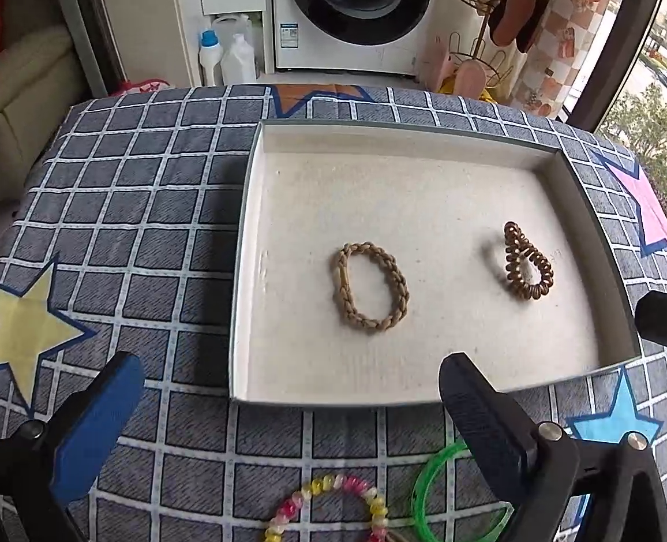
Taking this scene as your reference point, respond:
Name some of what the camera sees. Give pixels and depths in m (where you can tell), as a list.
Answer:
- pink-yellow bead bracelet [325,527]
- tan braided band [371,288]
- copper spiral hair tie [527,269]
- white tray [247,262]: 0.218 m
- green bangle [457,504]

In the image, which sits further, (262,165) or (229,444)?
(262,165)

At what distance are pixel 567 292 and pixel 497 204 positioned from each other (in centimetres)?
9.7

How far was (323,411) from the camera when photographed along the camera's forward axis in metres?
0.20

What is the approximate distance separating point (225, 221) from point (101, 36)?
99.0 cm

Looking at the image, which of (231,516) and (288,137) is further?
(288,137)

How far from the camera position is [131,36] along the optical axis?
73.3 centimetres

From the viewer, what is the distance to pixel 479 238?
0.860ft

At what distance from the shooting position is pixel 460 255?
0.25 m

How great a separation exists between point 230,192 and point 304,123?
81 millimetres

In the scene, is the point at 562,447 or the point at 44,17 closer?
the point at 562,447

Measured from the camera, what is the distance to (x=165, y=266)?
0.760 feet

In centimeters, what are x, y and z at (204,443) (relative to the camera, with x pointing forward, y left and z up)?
(18.0, 7.2, -10.1)

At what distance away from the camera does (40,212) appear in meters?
0.24

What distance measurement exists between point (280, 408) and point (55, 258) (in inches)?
8.39

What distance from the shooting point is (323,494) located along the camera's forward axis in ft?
0.57

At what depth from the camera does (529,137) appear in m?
0.34

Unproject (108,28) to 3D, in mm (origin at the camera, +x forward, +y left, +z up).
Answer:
(663, 599, 668)
